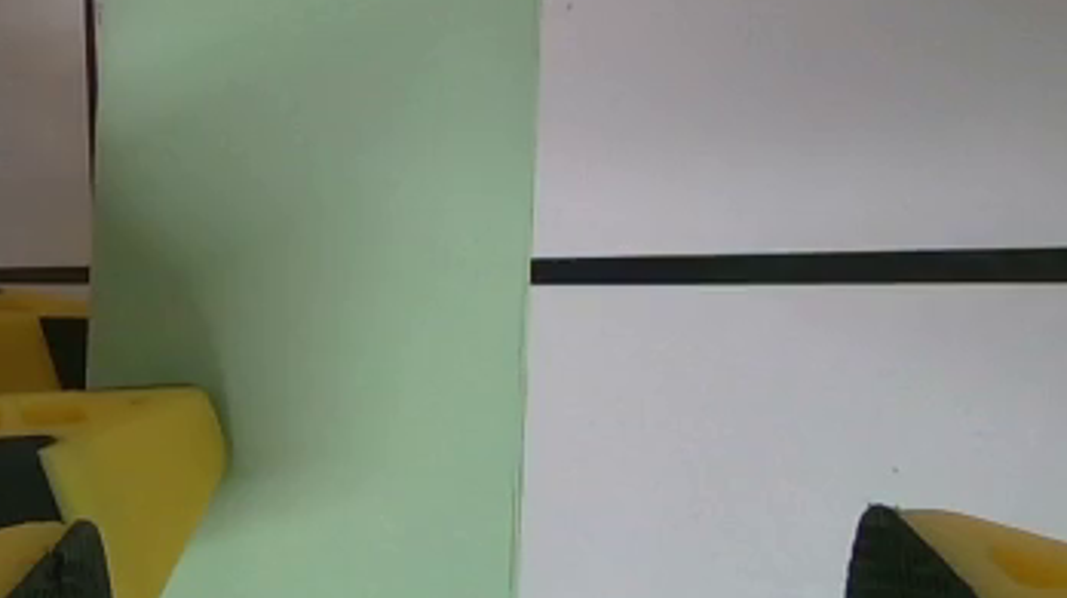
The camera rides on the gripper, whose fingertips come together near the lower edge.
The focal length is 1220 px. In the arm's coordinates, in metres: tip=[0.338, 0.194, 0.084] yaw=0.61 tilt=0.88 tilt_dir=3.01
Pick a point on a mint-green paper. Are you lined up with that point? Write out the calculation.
Mint-green paper: at (314, 93)
Where the gripper would land if lowered straight down: (877, 450)
Offset right in the picture ~ -0.098 m
Offset up in the picture ~ 0.053 m
Picture right, in the arm's axes = (cos(yaw), sin(yaw)) = (cos(0.61), sin(0.61)) = (0.820, 0.573)
Picture up, in the arm's axes = (-sin(yaw), cos(yaw)) = (-0.573, 0.820)
Move = offset right * picture right + offset up * picture up = -0.098 * (0.820, 0.573) + 0.053 * (-0.573, 0.820) = (-0.111, -0.013) m
Goal = tip + move = (0.338, 0.194) + (-0.111, -0.013) = (0.227, 0.181) m
Distance to move = sqrt((-0.111)**2 + (-0.013)**2) = 0.112 m
Lined up (within 0.02 m)? 0.112 >= 0.02, so no
